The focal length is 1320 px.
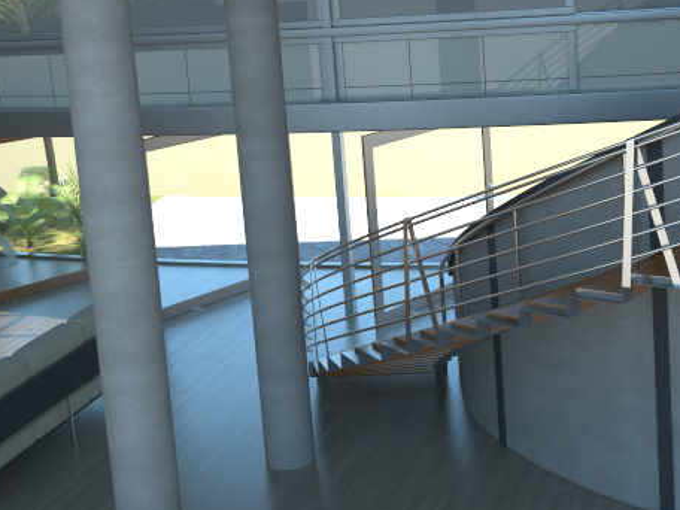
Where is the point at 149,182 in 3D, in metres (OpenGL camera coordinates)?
(-1.99, 0.77, -14.03)

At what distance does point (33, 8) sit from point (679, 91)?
7.04 metres

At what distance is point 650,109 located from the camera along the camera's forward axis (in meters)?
12.5

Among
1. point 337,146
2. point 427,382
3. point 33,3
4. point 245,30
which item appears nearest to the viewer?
point 245,30

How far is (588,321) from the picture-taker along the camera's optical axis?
29.4 ft

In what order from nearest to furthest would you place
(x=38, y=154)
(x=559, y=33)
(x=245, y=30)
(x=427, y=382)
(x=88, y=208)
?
(x=88, y=208) → (x=245, y=30) → (x=427, y=382) → (x=559, y=33) → (x=38, y=154)

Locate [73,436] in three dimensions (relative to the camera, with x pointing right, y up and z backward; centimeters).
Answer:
(-216, -147, -1105)

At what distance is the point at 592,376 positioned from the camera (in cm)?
904

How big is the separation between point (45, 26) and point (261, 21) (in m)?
5.90

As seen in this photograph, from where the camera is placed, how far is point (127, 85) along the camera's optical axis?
288 inches

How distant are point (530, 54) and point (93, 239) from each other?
6.56 meters

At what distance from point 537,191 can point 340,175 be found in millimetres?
4870

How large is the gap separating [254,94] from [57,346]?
2.85 metres

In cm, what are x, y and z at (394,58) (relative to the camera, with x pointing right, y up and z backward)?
(55, 198, -1323)

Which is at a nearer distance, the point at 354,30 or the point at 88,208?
the point at 88,208

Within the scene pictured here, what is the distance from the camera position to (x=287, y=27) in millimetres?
13477

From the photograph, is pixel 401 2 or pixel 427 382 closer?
pixel 427 382

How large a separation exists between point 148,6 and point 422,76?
3.08m

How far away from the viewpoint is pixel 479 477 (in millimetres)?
9690

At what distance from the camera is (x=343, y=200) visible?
13.7 metres

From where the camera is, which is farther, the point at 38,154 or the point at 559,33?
the point at 38,154

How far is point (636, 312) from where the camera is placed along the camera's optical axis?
8612 millimetres

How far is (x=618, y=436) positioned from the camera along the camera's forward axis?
8.97 m
